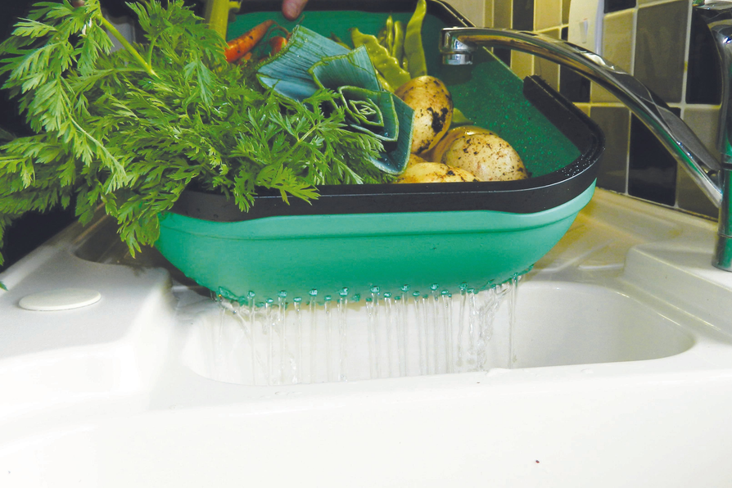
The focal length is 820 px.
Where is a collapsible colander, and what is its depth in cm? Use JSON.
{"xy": [400, 214], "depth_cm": 45.2}
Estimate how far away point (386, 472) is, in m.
0.40
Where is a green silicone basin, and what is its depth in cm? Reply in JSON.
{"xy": [360, 252], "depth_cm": 47.4}
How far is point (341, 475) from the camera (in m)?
0.40
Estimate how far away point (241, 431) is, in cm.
39.1
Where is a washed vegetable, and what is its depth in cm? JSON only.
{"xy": [427, 109], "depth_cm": 59.8}
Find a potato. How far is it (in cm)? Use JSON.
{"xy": [485, 158], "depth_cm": 55.4}
